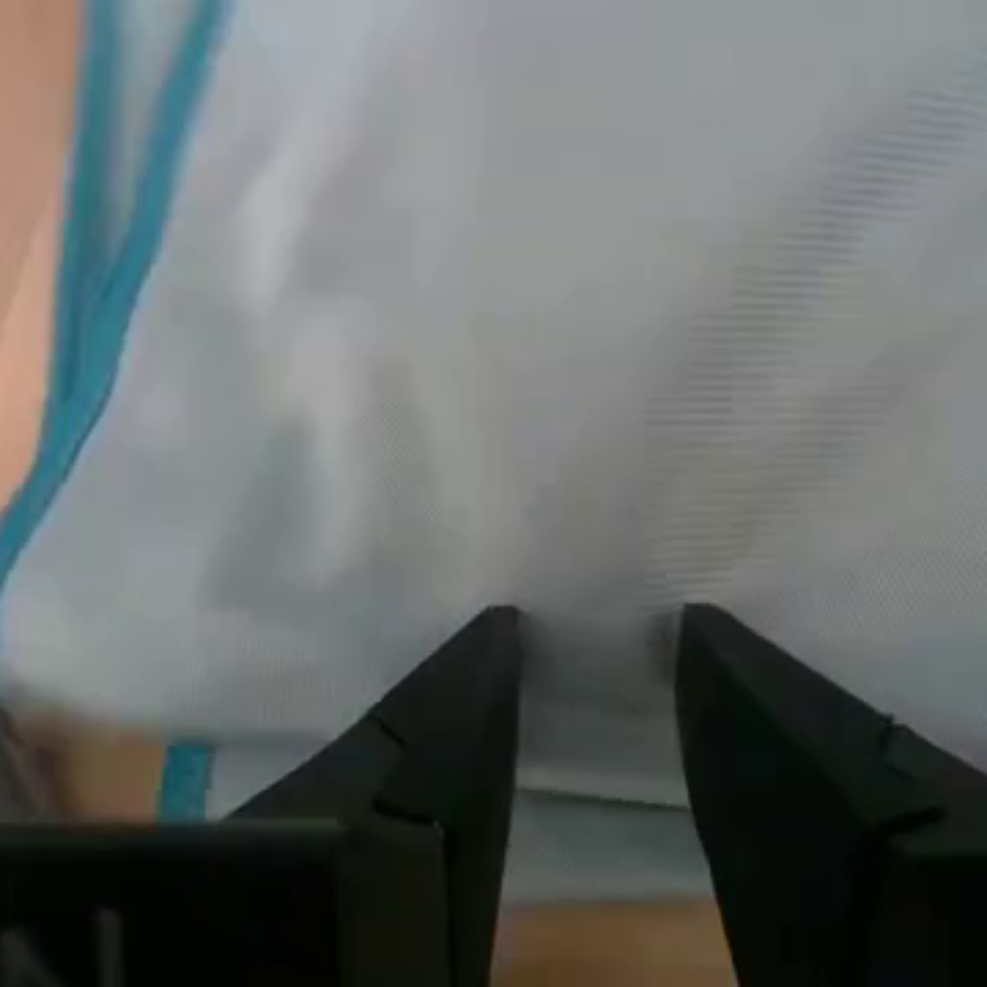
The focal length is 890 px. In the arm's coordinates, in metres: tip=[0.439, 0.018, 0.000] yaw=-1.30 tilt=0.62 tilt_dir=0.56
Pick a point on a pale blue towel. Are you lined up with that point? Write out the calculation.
Pale blue towel: at (593, 618)
Spot straight below the gripper: (609, 661)
Gap right in the image: about -0.002 m
Gap up in the image: about 0.005 m
Image right, in the arm's axes = (cos(yaw), sin(yaw)) = (cos(-1.30), sin(-1.30)) = (0.267, -0.964)
Image up, in the arm's axes = (-sin(yaw), cos(yaw)) = (0.964, 0.267)
Move = gap right * image right + gap up * image up = -0.002 * (0.267, -0.964) + 0.005 * (0.964, 0.267) = (0.004, 0.003) m
Goal = tip + move = (0.439, 0.018) + (0.004, 0.003) = (0.443, 0.021) m
Distance to move = sqrt(0.004^2 + 0.003^2) = 0.005 m
Lined up (within 0.02 m)? 0.005 < 0.02, so yes
